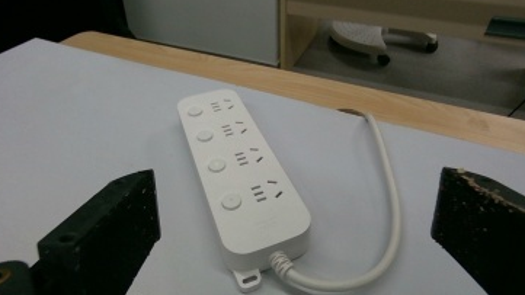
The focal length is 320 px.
**Is the width of the power strip at pixel (x=259, y=209) above 0.13 m? True or false?**
False

**If I'm looking through this camera, how far away is the power strip at pixel (x=259, y=209)? Measure in meters. Round it.**
0.23

